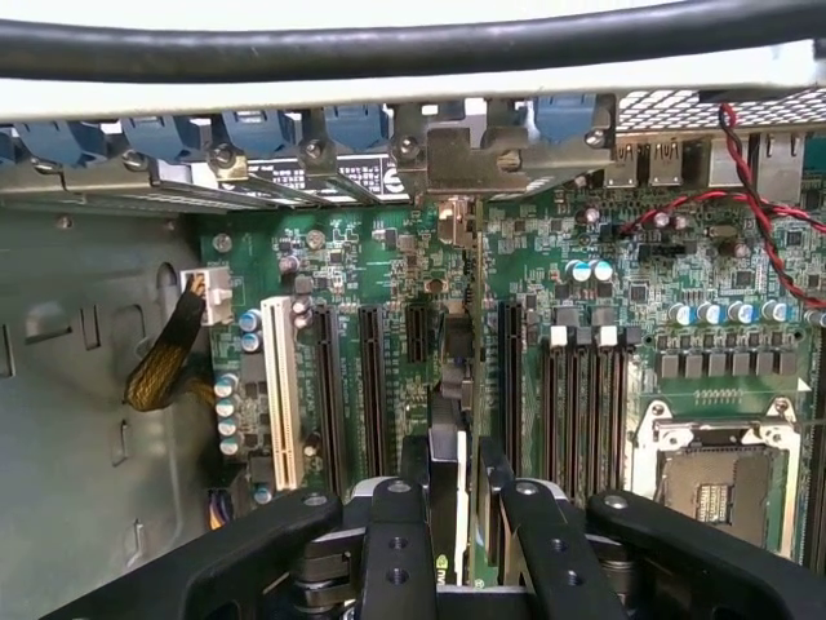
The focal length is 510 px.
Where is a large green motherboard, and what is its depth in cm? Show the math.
Location: (640, 351)
Edge pixels: (233, 300), (815, 385)
Apparent span = √((815 - 233)² + (385 - 300)²) = 588 px
Actual span ≈ 26.5 cm
Depth = focal length × actual span / apparent span = 510 × 26.5 / 588 = 23.0 cm
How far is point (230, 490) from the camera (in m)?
0.218
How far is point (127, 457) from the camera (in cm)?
18.1
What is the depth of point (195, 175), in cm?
13.1
